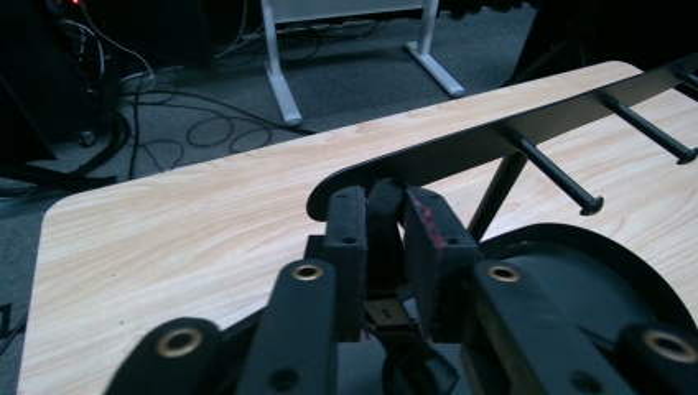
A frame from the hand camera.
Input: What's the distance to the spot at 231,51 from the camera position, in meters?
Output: I'd say 1.753 m.
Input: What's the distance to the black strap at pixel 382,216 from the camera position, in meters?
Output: I'd say 0.095 m.
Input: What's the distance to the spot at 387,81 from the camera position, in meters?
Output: I'd say 1.625 m.
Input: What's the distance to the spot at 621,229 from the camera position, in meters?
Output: I'd say 0.347 m.
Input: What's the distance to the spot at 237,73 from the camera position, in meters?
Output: I'd say 1.632 m.
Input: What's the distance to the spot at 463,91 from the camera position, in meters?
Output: I'd say 1.572 m.
